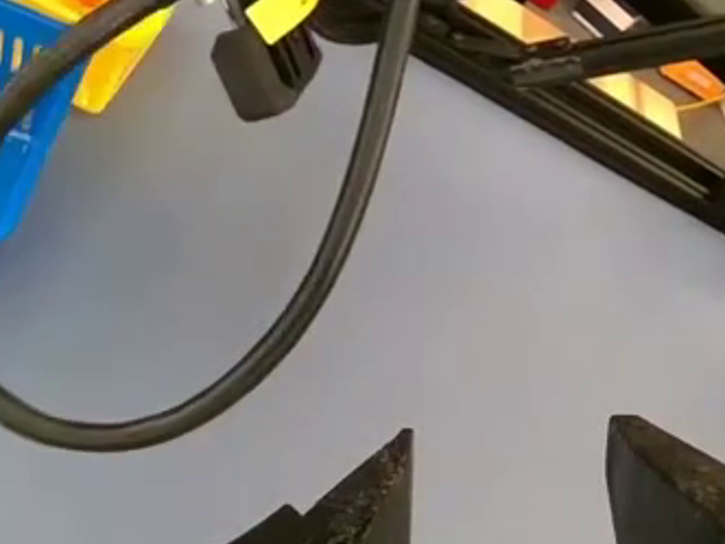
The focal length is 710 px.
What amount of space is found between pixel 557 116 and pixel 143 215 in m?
0.325

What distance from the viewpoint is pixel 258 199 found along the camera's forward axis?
363 millimetres

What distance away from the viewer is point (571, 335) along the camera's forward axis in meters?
0.409

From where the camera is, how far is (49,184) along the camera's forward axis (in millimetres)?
316

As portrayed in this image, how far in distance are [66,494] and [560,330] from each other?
0.896ft

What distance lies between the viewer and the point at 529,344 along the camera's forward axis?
387 millimetres

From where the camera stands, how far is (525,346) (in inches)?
15.22

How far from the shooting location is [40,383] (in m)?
0.264

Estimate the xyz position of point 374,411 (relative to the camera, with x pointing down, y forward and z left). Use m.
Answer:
(0.064, 0.319, -0.006)

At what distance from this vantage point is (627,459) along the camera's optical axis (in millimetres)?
90

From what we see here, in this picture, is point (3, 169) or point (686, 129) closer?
point (3, 169)

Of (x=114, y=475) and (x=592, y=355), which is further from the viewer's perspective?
(x=592, y=355)

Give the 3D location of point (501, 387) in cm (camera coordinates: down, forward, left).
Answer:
(6.0, 35.9, -7.2)

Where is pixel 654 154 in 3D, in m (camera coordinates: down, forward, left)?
(-0.097, 0.567, -0.240)

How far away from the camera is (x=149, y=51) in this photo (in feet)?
1.280

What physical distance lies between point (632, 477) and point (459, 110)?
0.427 m

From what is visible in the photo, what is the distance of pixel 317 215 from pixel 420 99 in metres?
0.148

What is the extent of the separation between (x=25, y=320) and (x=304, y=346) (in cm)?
11.2

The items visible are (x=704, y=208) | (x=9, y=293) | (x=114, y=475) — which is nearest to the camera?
(x=114, y=475)

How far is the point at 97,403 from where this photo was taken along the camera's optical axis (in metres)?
0.269

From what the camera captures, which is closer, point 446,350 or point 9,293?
point 9,293

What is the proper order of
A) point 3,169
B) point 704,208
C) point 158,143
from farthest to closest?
1. point 704,208
2. point 158,143
3. point 3,169
